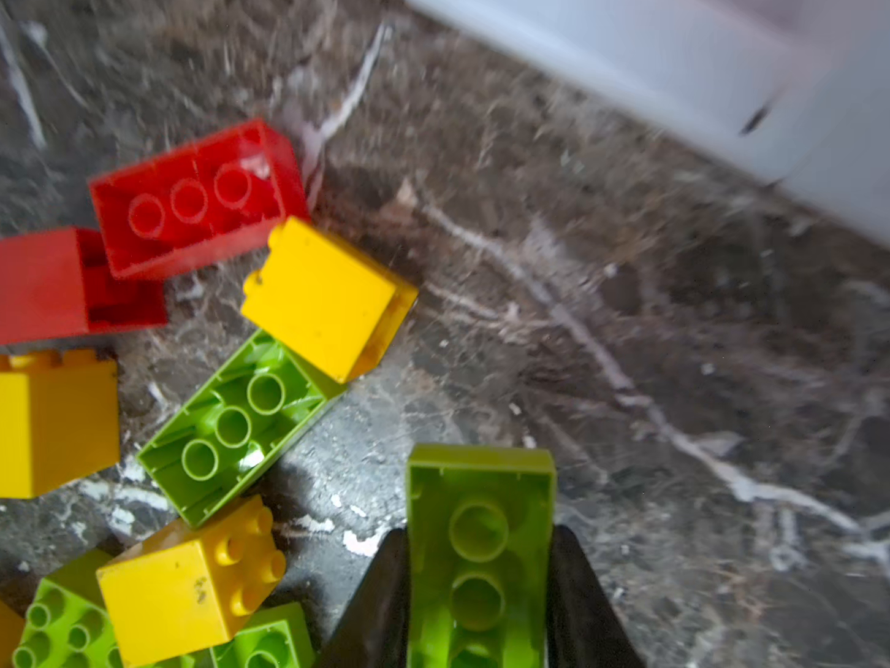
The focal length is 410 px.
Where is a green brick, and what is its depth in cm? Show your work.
Location: (480, 492)
Edges: (410, 556), (548, 556)
Size in the image = 548 − 410 = 138 px
Real size ≈ 2.6 cm
Distance = focal length × real size / size in the image = 410 × 2.6 / 138 = 7.7 cm
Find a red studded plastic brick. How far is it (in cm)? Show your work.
Location: (193, 206)
Edges: (103, 237), (298, 169)
Size in the image = √((298 − 103)² + (237 − 169)²) = 207 px
Real size ≈ 6.7 cm
Distance = focal length × real size / size in the image = 410 × 6.7 / 207 = 13.3 cm
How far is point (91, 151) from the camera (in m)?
0.162
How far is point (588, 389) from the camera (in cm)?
14.7
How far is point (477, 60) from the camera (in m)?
0.147
